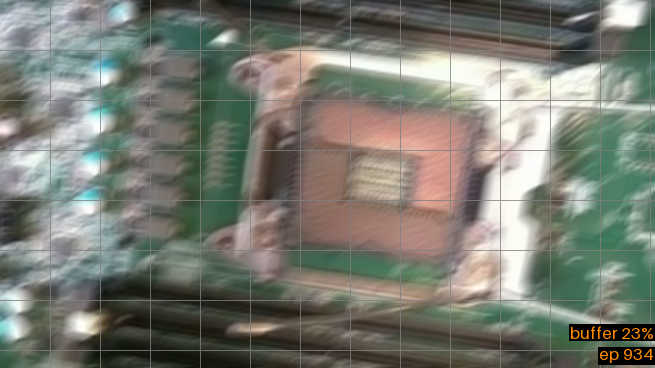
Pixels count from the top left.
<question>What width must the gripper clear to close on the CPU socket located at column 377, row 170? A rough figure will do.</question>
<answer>Approximately 59 mm</answer>
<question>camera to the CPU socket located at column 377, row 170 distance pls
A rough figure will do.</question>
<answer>Approximately 200 mm</answer>
